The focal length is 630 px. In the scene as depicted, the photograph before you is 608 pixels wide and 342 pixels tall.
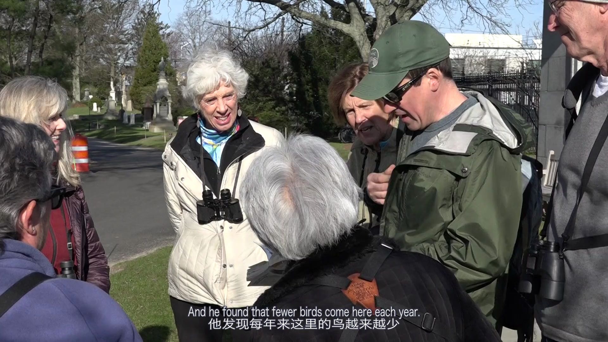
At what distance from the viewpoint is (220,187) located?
3.46 m

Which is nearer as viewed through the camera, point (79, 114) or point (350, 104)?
point (350, 104)

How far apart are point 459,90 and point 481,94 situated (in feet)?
0.49

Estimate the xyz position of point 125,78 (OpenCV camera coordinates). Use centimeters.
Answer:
(-1863, -972, 6544)

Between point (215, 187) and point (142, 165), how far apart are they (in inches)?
687

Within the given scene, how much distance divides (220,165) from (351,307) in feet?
6.53

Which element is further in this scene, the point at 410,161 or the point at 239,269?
the point at 239,269

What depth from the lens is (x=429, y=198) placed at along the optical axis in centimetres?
215

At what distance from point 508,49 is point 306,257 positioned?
42.5 metres

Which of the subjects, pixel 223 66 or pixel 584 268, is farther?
pixel 223 66

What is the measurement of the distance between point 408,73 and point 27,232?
54.5 inches

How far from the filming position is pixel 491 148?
219cm

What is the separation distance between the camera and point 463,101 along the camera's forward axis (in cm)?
243

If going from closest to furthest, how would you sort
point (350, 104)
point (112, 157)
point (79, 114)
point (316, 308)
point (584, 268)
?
point (316, 308)
point (584, 268)
point (350, 104)
point (112, 157)
point (79, 114)

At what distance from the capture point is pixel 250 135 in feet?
11.7

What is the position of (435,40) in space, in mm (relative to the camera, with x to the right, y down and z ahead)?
(489, -487, 2332)

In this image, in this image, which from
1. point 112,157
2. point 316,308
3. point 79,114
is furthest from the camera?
point 79,114

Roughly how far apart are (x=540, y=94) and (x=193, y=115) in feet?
26.3

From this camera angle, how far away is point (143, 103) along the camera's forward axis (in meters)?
46.4

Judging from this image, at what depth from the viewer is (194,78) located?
3.58m

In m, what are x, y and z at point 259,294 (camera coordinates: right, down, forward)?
(-0.24, 0.65, 3.30)

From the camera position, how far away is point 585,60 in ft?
7.31

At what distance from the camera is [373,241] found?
71.1 inches
